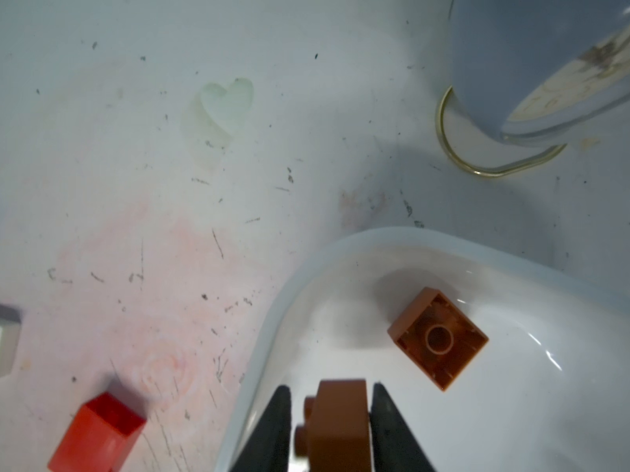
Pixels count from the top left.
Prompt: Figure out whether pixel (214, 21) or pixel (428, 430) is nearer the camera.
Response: pixel (428, 430)

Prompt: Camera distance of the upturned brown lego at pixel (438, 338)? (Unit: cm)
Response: 12.6 centimetres

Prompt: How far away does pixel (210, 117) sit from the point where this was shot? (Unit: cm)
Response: 16.9 centimetres

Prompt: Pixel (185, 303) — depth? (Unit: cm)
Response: 16.3 centimetres

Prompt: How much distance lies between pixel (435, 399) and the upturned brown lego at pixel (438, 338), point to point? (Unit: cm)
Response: 4.0 centimetres

